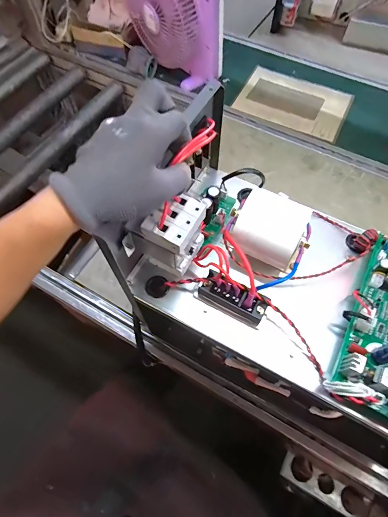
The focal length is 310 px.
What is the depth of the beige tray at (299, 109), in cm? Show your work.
Endpoints: (244, 86), (345, 119)
Real span ~ 30.9 cm
Span in the image = sqrt((345 - 244)**2 + (119 - 86)**2) = 106 px
Distance from the camera = focal length * real span / span in the image = 310 * 30.9 / 106 = 90.4 cm
